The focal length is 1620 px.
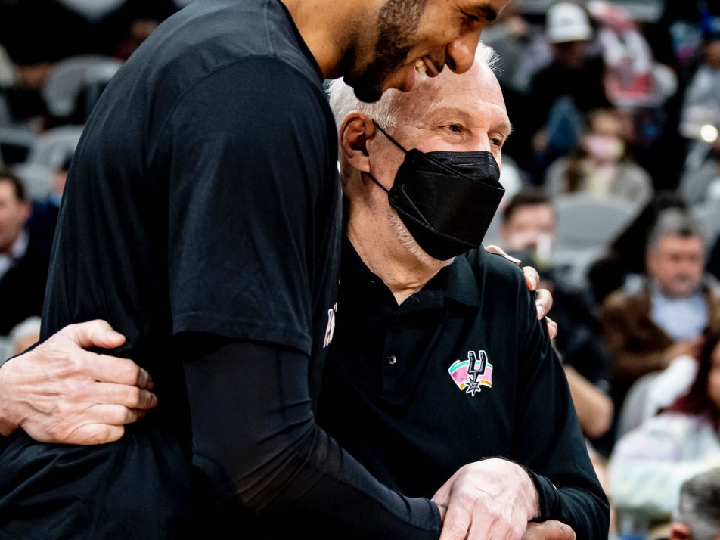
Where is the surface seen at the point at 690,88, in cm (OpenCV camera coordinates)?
(199, -110, 963)

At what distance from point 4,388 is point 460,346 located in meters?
0.67

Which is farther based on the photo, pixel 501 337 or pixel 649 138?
pixel 649 138

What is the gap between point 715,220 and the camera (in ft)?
27.0

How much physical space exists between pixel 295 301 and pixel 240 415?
14cm

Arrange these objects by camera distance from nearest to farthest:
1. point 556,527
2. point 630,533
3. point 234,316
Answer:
1. point 234,316
2. point 556,527
3. point 630,533

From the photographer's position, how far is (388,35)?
1943mm

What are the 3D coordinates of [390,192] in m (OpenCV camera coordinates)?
(0.04, -0.11, 2.32)

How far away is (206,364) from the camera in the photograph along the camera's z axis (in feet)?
5.85

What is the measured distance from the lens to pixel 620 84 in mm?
10069

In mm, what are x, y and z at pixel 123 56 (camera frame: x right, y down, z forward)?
(-1457, -1323, 10158)

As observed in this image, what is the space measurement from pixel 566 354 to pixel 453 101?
423 cm

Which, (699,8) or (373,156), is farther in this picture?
(699,8)

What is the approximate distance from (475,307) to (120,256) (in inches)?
26.3

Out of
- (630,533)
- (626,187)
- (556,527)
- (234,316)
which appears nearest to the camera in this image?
(234,316)

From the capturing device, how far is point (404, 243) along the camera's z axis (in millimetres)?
2327

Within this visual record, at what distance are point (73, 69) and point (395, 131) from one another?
8514 millimetres

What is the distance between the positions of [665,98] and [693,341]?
390 centimetres

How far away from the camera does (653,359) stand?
6.53 m

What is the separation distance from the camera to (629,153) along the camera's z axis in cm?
947

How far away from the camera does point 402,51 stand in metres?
1.95

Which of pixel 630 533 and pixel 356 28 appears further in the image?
pixel 630 533

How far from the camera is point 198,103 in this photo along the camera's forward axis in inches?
70.9
